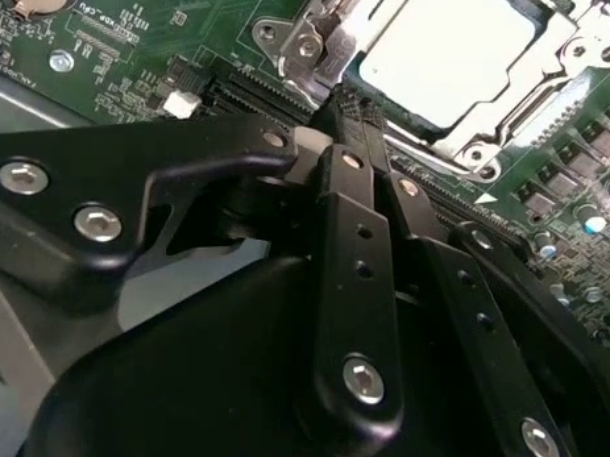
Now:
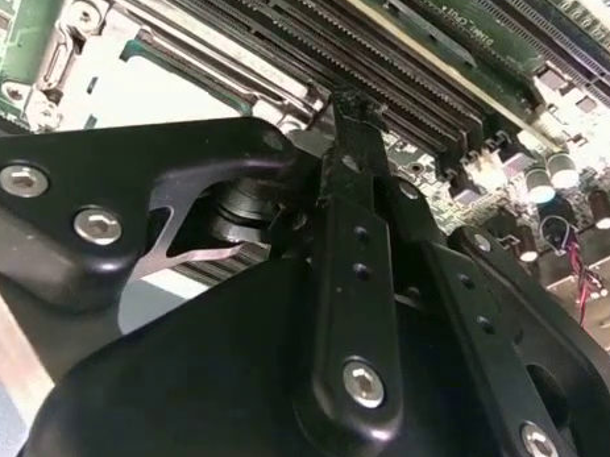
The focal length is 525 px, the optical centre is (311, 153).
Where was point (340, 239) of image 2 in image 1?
on the gripper
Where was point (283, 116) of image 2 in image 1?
[578, 33]
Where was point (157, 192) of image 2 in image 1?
on the gripper
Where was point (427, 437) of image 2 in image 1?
on the gripper
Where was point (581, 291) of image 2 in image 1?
out of view
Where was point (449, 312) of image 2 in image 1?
on the gripper
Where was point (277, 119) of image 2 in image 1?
[573, 35]
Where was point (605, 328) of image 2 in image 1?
out of view
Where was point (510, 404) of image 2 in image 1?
on the gripper
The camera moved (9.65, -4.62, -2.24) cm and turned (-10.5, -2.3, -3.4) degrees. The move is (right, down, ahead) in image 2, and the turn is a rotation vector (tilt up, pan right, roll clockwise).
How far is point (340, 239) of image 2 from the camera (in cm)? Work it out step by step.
In image 1: it moves with the camera, so can't triangulate
Estimated depth: about 8.6 cm
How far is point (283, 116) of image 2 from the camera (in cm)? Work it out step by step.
In image 1: (578, 33)
Lens distortion: small
Without the rotation = (578, 33) rotated by (10.5, 2.3, 3.4) degrees = (632, -59)
Shift in x = 632 - 283 = 349 px
Pixels from centre = 632 - 311 = 321 px
Depth = (focal length * move right - pixels from centre * move ahead) / shift = (525 * 9.65 - 321 * (-2.24)) / 349 = (5066.25 - (-719.04)) / 349 = 5785.29 / 349 = 16.6 cm
